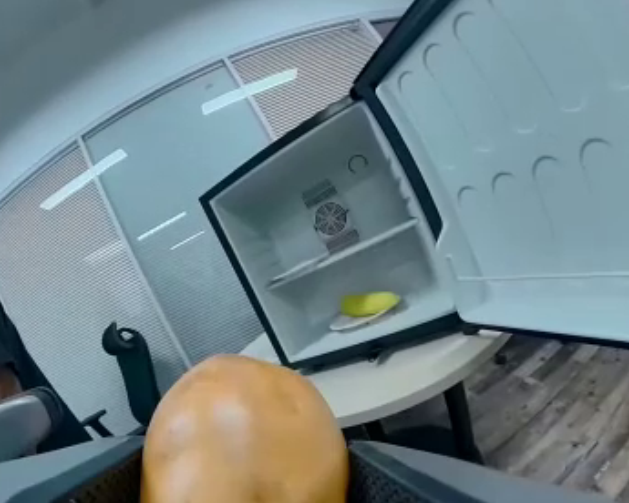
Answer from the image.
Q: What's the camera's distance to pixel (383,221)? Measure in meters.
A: I'd estimate 0.705 meters.
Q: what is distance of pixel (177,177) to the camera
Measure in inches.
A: 59.4 inches.
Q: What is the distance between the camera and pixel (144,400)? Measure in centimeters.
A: 108.3 centimeters, roughly.
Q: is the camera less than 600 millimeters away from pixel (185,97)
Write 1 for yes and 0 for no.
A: 0
